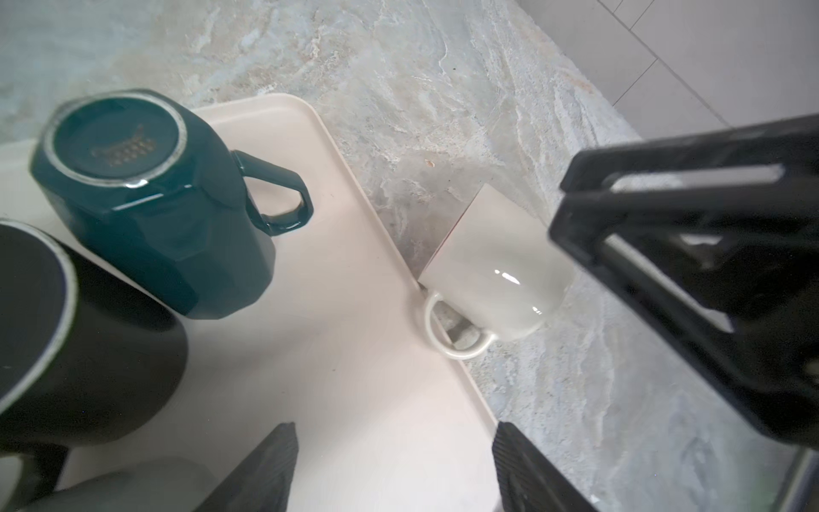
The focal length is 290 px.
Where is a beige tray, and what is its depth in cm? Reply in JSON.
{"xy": [322, 358], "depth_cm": 20.3}
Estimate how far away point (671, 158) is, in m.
0.09
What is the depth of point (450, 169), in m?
0.30
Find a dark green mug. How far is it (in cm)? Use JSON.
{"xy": [137, 173], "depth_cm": 10.9}
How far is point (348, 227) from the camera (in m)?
0.25
